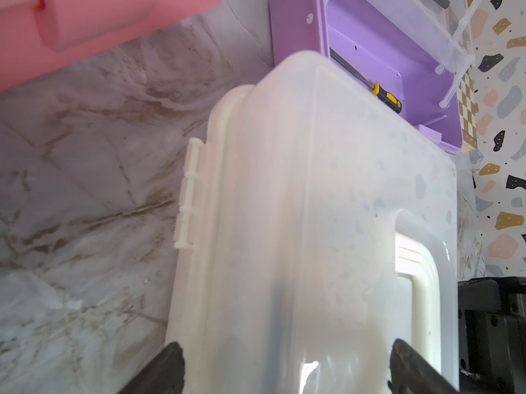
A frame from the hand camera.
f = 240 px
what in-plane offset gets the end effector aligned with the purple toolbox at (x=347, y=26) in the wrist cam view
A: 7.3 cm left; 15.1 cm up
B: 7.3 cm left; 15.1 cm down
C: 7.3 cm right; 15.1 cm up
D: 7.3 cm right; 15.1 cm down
C

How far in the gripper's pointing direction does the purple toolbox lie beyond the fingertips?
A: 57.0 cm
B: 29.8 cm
B

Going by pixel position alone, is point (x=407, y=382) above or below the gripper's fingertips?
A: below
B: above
A

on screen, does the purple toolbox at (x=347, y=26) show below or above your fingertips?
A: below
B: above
B

